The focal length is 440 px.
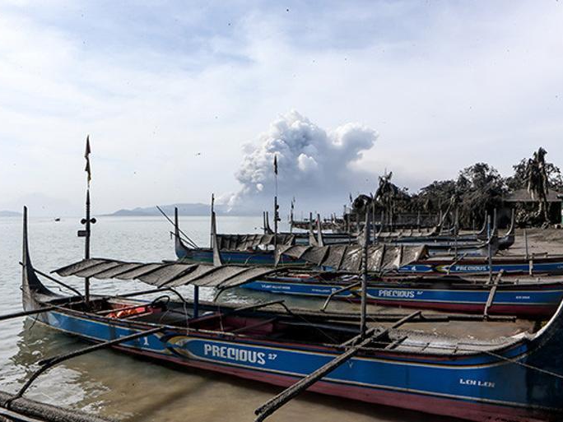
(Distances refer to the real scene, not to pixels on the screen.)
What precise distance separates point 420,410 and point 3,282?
25.7m

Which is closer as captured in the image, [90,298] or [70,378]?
[70,378]

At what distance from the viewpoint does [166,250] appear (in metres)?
51.7

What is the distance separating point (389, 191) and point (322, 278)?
35372mm

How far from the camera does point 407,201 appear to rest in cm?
6670

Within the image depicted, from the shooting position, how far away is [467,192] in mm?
52958

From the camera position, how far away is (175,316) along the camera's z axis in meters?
12.1

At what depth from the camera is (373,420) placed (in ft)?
24.3

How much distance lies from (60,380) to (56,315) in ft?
8.72

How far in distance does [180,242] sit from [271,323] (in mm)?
23069

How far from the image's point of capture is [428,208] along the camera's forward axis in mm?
61326

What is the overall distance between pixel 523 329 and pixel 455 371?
699 cm

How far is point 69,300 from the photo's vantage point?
44.2 ft

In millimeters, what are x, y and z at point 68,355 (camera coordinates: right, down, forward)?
(-3667, 2498, 7630)

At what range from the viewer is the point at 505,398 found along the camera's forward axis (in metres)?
6.48

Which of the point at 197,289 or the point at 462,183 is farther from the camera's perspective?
the point at 462,183

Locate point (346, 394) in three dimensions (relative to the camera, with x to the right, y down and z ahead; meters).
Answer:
(1.13, 3.22, 7.78)

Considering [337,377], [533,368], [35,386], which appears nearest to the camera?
[533,368]

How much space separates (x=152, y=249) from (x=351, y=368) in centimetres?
4787

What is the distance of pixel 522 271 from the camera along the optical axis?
16736mm

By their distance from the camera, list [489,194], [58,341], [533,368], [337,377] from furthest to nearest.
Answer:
[489,194], [58,341], [337,377], [533,368]

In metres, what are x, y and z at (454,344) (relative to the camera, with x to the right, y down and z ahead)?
(3.07, 2.36, 7.86)
